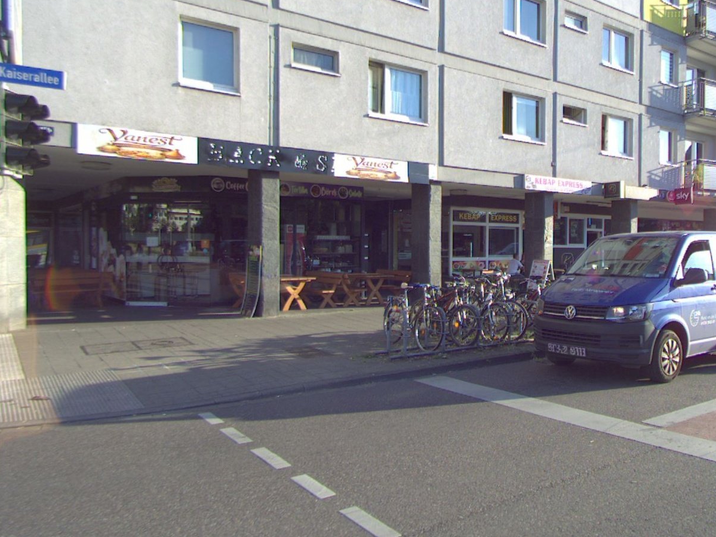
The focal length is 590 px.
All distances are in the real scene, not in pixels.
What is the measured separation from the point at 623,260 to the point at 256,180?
7.69m

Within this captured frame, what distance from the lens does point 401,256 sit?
20954 mm

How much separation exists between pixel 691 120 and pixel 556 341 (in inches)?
711

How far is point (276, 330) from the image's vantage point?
10.8 m

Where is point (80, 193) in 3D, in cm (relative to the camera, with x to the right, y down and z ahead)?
(-870, -229, 1998)

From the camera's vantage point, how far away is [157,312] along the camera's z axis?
13388 millimetres

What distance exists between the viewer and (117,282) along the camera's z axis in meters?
16.2

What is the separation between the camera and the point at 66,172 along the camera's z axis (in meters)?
15.2

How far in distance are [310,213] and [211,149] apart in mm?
9248

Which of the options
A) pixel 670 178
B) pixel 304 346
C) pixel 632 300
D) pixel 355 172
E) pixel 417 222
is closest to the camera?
pixel 632 300

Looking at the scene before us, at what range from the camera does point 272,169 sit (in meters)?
12.9

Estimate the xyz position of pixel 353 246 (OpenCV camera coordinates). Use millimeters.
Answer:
(-102, -616, 17532)

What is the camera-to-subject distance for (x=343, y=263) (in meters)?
16.7

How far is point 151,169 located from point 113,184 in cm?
437

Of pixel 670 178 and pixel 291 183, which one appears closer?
pixel 291 183

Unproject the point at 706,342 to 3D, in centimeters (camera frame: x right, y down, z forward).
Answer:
(466, 96, 747)

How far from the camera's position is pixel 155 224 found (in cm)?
1732

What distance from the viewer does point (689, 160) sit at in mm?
20487

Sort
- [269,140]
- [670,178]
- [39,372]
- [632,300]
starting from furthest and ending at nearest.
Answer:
[670,178], [269,140], [39,372], [632,300]

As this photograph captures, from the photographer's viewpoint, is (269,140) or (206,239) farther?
(206,239)

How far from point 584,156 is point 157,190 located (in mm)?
12259

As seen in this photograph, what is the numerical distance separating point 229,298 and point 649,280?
34.4 feet

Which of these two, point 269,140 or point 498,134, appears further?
point 498,134
